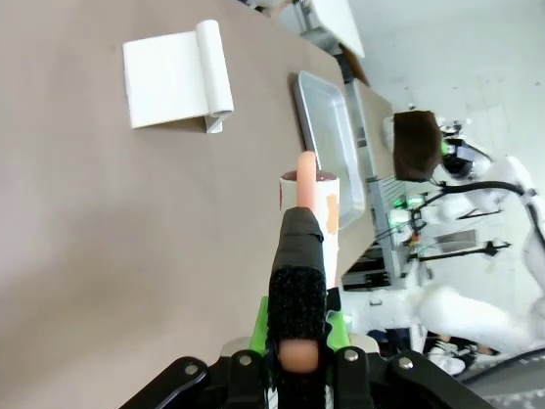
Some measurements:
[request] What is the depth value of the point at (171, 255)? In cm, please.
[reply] 38.3 cm
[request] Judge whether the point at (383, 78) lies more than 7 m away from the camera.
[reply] no
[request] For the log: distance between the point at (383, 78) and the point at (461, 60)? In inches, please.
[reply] 35.1 in
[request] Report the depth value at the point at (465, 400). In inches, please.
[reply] 2.9 in
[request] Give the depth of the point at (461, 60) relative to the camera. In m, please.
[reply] 3.097 m
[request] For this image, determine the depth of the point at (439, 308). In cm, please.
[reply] 80.0 cm
